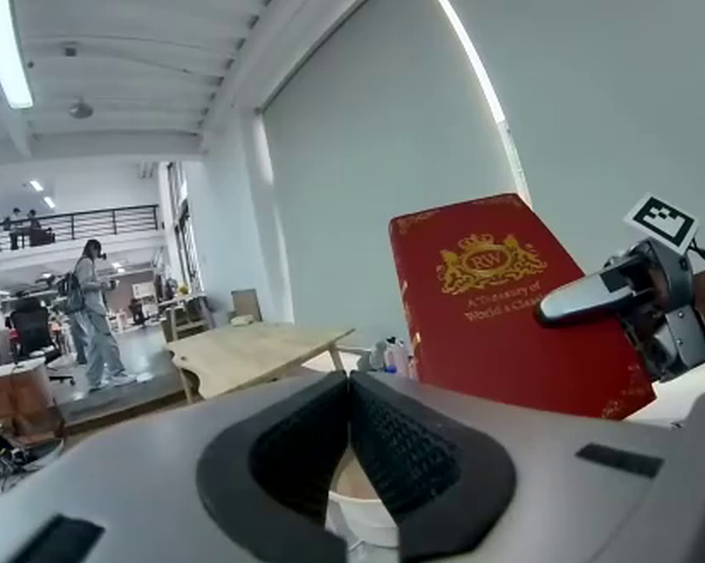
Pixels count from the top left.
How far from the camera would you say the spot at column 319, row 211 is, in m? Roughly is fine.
1.70
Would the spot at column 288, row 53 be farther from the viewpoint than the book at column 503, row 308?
yes
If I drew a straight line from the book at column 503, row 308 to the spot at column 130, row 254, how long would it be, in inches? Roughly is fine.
218
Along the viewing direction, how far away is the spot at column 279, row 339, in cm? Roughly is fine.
147
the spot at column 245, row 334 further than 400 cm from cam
no
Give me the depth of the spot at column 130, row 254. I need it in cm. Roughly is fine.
383
